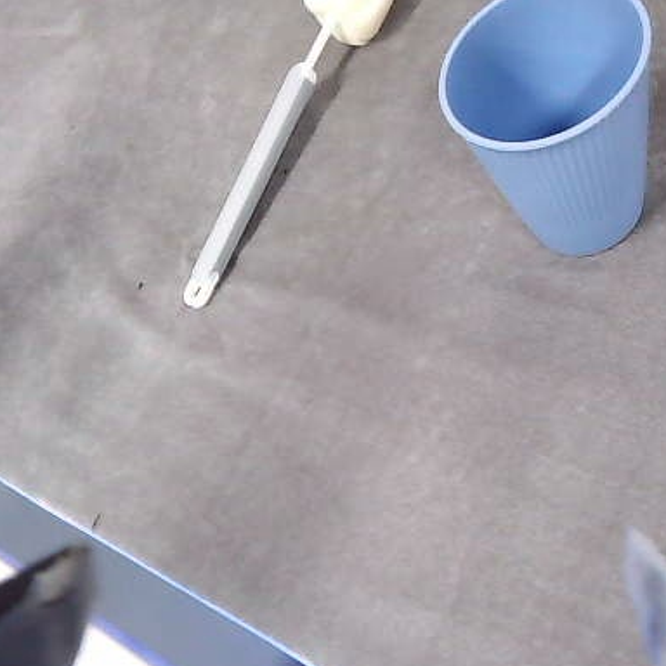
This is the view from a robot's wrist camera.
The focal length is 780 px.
If a robot asked for the item further right, in the camera's view, chose wrongly, which did it take, the blue ribbed plastic cup at (x=541, y=75) or the handle at (x=299, y=84)?
=> The handle
If the camera photo were rotated 180 degrees, which side of the blue ribbed plastic cup at (x=541, y=75) would the handle at (x=299, y=84) appear on: left or right?
=> Right
